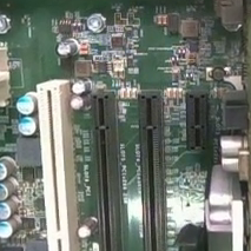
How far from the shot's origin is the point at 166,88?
205mm

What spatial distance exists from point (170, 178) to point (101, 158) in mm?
32

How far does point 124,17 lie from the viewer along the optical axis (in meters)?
0.203

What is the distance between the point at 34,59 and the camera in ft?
0.705

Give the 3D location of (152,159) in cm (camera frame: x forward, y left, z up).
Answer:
(21.1, -1.3, -1.5)

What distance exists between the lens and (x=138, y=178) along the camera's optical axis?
21.6cm

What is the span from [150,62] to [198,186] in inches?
2.36

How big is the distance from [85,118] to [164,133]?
0.036 m

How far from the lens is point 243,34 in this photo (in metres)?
0.190

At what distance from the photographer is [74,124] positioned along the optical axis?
0.217 m

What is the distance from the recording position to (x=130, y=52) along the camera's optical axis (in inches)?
8.08

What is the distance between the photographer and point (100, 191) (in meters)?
0.218

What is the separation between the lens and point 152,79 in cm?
20.5

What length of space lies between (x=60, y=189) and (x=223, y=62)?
0.089 metres

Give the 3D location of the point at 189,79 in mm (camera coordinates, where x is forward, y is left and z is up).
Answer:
(202, -28, 20)

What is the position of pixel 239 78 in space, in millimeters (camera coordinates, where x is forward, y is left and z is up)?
(197, -49, 20)
